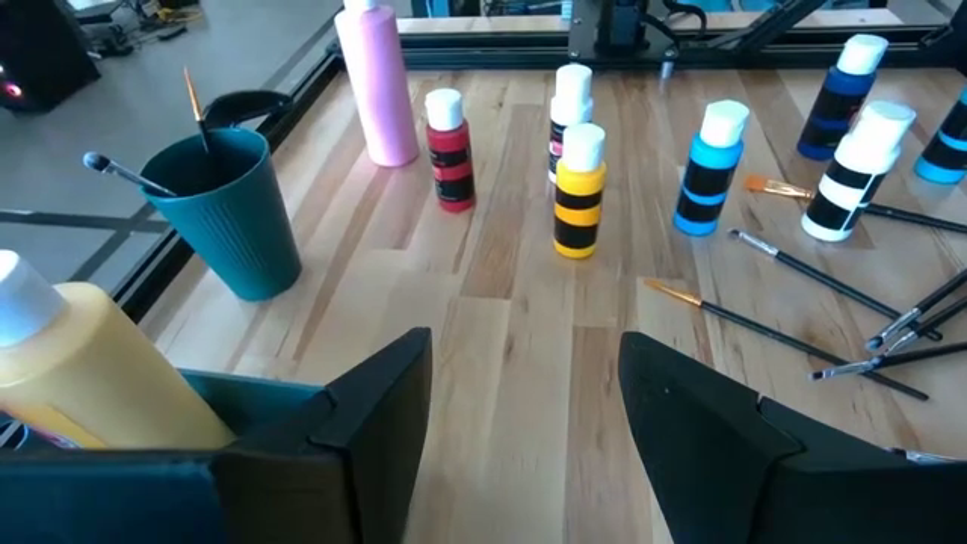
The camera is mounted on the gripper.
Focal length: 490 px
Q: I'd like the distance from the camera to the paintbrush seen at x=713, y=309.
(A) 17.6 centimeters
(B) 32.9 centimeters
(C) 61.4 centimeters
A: B
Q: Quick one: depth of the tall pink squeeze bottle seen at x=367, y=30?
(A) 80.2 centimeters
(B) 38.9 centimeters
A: B
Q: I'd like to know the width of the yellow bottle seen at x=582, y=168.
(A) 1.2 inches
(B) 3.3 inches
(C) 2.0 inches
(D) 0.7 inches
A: A
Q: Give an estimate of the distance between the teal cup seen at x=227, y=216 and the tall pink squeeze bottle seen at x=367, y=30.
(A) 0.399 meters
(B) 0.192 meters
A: B
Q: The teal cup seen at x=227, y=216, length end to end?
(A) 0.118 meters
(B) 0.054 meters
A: A
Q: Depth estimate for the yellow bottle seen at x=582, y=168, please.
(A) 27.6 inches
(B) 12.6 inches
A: B
